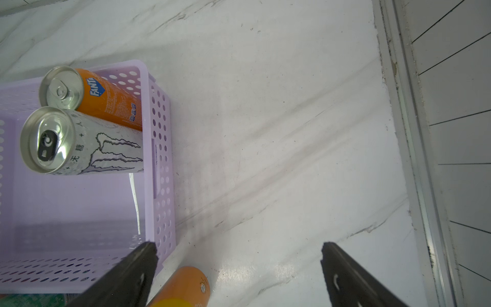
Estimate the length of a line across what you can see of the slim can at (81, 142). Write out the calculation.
Real span: about 5.3 cm
Opposite edges: (81, 113), (81, 173)
Span in pixels = 173 - 113 = 60 px
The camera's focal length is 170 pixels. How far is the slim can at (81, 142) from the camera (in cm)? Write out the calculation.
Distance = focal length * real span / span in pixels = 170 * 5.3 / 60 = 15.0 cm
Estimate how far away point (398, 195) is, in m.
0.24
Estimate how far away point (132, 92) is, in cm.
27.0
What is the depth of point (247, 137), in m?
0.27
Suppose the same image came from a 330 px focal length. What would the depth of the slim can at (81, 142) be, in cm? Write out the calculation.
Distance = focal length * real span / span in pixels = 330 * 5.3 / 60 = 29.1 cm
